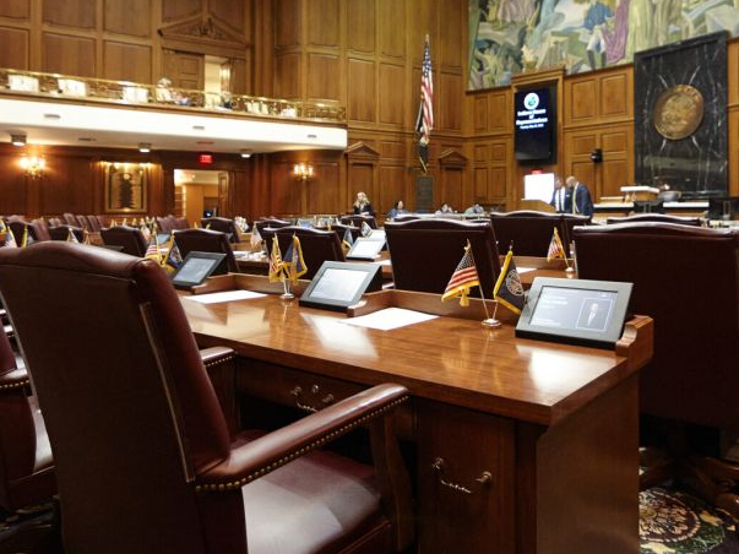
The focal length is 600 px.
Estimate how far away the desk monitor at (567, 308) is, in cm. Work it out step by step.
Endpoints: (524, 304), (626, 316)
Actual size ≈ 29.2 cm
Size in the image = sqrt((626 - 524)^2 + (316 - 304)^2) = 103 px
Distance from the camera = focal length * actual size / size in the image = 600 * 29.2 / 103 = 170.1 cm
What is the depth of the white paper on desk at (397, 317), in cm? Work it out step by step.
Endpoints: (345, 320), (437, 316)
Actual size ≈ 31.3 cm
Size in the image = sqrt((437 - 345)^2 + (320 - 316)^2) = 92 px
Distance from the camera = focal length * actual size / size in the image = 600 * 31.3 / 92 = 204.1 cm
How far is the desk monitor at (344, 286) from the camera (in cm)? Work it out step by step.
Endpoints: (299, 303), (380, 267)
Actual size ≈ 33.3 cm
Size in the image = sqrt((380 - 299)^2 + (303 - 267)^2) = 89 px
Distance from the camera = focal length * actual size / size in the image = 600 * 33.3 / 89 = 224.5 cm
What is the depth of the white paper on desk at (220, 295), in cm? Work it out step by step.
Endpoints: (189, 299), (265, 292)
Actual size ≈ 32.7 cm
Size in the image = sqrt((265 - 189)^2 + (299 - 292)^2) = 76 px
Distance from the camera = focal length * actual size / size in the image = 600 * 32.7 / 76 = 258.2 cm
